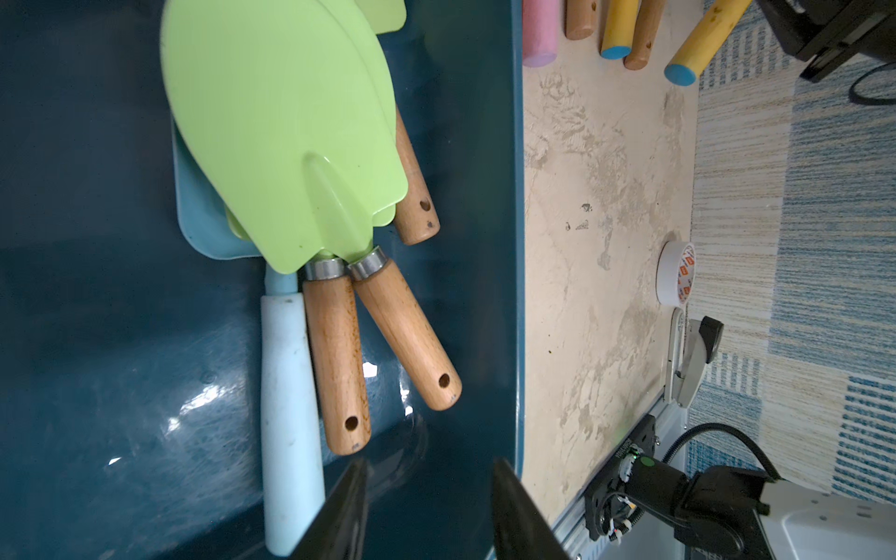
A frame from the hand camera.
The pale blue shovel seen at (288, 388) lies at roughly 0.138 m from the camera.
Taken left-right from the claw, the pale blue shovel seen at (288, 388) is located 0.064 m left.
